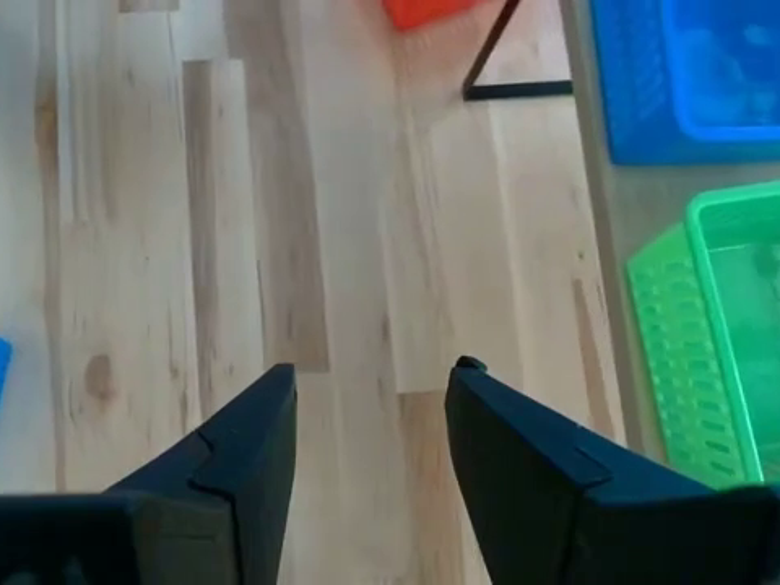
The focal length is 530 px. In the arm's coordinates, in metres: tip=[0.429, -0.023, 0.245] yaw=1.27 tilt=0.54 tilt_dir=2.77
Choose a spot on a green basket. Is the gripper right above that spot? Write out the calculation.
Green basket: pixel (732, 277)
Going straight down, the gripper lands at: (320, 387)
Gap right in the image ≈ 0.176 m
Gap up in the image ≈ 0.048 m
Image right, in the arm's axes = (cos(yaw), sin(yaw)) = (cos(1.27), sin(1.27)) = (0.296, 0.955)
Image up, in the arm's axes = (-sin(yaw), cos(yaw)) = (-0.955, 0.296)
Move = gap right × image right + gap up × image up = 0.176 × (0.296, 0.955) + 0.048 × (-0.955, 0.296) = (0.006, 0.182) m
Goal = tip + move = (0.429, -0.023) + (0.006, 0.182) = (0.435, 0.159) m
Length of the move = √(0.006² + 0.182²) = 0.182 m
Lined up (within 0.02 m)? 0.182 ≥ 0.02, so no
